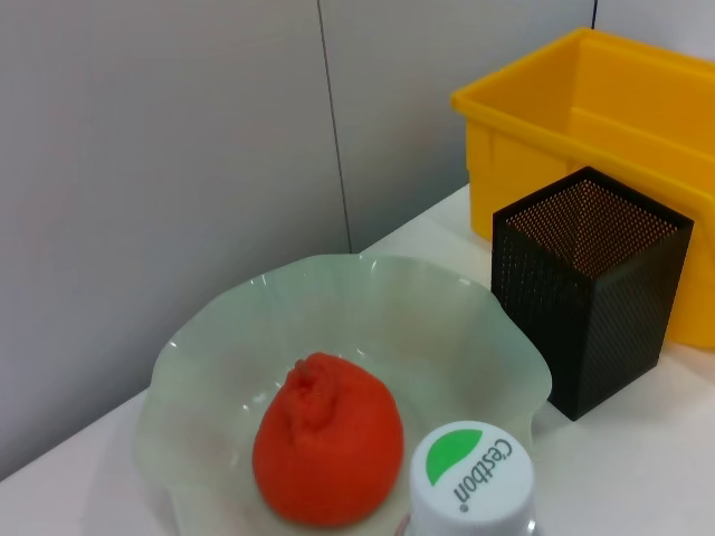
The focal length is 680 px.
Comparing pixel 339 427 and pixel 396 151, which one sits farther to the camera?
pixel 396 151

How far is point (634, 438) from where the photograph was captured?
0.380 metres

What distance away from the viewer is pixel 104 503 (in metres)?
0.385

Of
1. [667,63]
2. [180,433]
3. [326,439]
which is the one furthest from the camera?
[667,63]

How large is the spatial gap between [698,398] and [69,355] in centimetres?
38.6

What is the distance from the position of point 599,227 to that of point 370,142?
222 mm

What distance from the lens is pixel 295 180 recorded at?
20.61 inches

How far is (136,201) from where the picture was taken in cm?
43.5

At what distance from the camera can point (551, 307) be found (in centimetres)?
36.0

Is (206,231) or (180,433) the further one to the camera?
(206,231)

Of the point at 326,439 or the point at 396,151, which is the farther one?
the point at 396,151

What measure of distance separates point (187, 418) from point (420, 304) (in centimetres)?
15.3

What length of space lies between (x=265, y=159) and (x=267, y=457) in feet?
0.754

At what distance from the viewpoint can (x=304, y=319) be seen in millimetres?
436

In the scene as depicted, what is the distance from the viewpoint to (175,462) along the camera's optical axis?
35.2 cm

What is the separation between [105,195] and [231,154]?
0.304ft

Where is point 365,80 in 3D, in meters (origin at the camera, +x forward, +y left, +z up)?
(0.535, -0.013, 0.149)

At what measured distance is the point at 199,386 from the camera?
392mm

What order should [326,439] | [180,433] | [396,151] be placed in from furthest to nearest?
[396,151] > [180,433] > [326,439]

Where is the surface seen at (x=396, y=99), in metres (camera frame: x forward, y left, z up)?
(0.568, -0.039, 0.143)

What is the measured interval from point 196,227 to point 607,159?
0.269m

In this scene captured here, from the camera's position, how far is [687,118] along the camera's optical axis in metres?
0.474

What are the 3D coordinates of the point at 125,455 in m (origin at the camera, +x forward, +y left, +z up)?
(0.409, 0.133, -0.110)
